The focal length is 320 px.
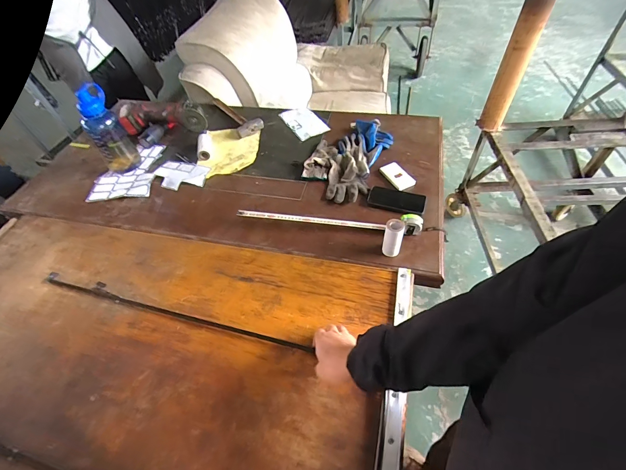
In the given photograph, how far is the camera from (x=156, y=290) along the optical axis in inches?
31.62

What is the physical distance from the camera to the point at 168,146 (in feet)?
3.848

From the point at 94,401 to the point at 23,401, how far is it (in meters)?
0.153

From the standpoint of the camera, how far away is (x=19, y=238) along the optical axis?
0.947 metres

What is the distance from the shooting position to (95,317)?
30.27 inches

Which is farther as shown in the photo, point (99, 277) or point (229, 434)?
point (99, 277)

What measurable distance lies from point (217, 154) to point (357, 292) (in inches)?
27.46

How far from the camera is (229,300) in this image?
76.5 centimetres

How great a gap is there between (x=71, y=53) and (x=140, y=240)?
1264 mm

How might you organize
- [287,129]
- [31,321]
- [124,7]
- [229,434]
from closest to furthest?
[229,434] → [31,321] → [287,129] → [124,7]

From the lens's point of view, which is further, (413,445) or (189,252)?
(413,445)

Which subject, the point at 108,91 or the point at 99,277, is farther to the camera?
the point at 108,91

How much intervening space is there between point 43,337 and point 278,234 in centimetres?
60.5

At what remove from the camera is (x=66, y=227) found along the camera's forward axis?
37.79 inches

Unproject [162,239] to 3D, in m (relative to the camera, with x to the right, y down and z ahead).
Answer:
(-0.426, 0.013, 0.902)

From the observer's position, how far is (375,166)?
3.326ft

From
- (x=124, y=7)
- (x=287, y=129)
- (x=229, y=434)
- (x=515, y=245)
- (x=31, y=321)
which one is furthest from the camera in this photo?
(x=124, y=7)

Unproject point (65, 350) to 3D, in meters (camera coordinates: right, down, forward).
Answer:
(-0.567, 0.265, 0.729)

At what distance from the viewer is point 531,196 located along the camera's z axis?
1138 millimetres

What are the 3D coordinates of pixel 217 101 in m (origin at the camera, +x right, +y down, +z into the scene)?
(-0.401, -0.560, 1.342)

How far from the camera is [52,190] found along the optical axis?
1.065 m

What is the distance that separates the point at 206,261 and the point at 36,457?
48.5cm

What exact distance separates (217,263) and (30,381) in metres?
0.461
